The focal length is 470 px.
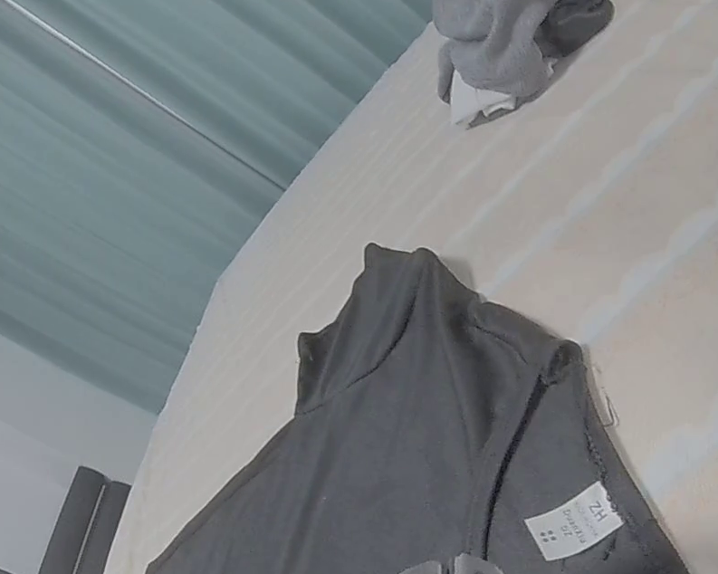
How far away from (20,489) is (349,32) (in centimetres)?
244.6

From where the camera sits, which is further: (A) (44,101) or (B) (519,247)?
(A) (44,101)

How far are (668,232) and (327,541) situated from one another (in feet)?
0.826

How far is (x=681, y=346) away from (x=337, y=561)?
213 millimetres

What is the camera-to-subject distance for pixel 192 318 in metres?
2.248

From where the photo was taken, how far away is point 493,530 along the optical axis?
17.1 cm

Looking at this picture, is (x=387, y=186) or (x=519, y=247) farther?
(x=387, y=186)

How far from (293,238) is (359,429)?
2.199ft

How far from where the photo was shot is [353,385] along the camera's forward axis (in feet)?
1.090

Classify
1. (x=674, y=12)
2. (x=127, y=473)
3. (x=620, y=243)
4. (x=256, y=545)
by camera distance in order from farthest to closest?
1. (x=127, y=473)
2. (x=256, y=545)
3. (x=674, y=12)
4. (x=620, y=243)

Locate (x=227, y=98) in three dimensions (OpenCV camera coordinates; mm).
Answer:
(-486, -681, 1652)

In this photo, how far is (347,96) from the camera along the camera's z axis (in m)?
1.620

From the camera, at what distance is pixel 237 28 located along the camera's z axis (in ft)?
4.972

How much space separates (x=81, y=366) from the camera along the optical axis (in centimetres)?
244.5

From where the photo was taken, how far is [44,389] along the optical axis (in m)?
2.296

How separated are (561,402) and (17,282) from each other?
8.695ft

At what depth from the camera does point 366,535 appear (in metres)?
0.235

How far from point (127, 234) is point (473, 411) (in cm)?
211.3

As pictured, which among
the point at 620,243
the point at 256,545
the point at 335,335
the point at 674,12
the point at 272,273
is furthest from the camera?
the point at 272,273

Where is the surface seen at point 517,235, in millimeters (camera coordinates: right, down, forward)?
(98, -33, 280)

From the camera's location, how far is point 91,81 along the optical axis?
163.4 centimetres

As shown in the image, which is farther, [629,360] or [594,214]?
[594,214]

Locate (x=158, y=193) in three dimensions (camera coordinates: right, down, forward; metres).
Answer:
(-0.827, -0.387, 1.886)
